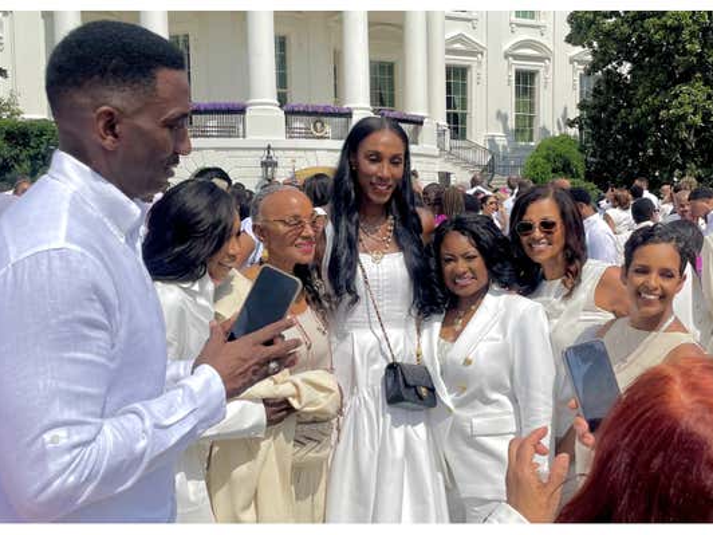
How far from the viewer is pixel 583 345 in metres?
2.42

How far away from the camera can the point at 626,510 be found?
1485mm

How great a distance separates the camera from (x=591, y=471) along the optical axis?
1572 millimetres

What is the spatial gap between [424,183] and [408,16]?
247 inches

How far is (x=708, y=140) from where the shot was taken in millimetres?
24951

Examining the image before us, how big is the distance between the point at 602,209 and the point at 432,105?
16.2m

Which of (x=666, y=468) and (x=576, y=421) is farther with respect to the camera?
(x=576, y=421)

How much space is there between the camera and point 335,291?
3.98 meters

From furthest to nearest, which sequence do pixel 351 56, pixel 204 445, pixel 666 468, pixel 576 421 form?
pixel 351 56
pixel 204 445
pixel 576 421
pixel 666 468

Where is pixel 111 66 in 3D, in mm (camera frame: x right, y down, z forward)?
(-502, -413, 1860)

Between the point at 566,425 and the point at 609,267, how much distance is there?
0.85 m

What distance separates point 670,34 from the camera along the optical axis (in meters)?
23.6

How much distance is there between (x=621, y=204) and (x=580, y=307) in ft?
31.0

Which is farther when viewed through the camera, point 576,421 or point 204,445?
point 204,445

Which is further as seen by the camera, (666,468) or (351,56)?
(351,56)

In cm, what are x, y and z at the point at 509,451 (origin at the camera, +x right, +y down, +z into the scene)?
(35, 41, 203)

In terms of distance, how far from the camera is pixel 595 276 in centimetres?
417

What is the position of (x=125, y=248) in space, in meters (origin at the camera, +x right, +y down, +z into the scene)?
(-0.48, -0.04, 1.86)

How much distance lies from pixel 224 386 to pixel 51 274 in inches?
18.2

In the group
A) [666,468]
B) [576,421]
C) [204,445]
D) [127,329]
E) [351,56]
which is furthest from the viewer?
[351,56]

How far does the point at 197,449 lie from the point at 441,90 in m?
28.7

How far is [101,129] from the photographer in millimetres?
1869

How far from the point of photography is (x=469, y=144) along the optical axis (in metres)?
31.7
